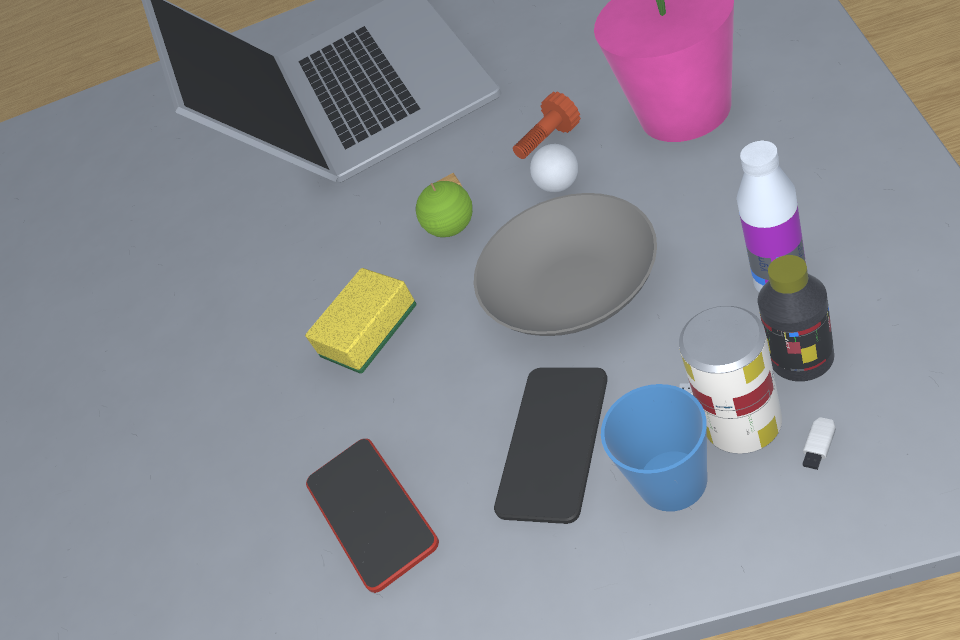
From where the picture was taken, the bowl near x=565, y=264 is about one hundred five centimetres away.
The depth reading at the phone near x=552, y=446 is ninety-one centimetres.
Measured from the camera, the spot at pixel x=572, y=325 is ninety-nine centimetres away.
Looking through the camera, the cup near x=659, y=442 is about eighty-six centimetres away.
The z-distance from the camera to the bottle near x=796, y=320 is eighty-two centimetres.
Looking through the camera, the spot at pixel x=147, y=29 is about three hundred twenty-six centimetres away.
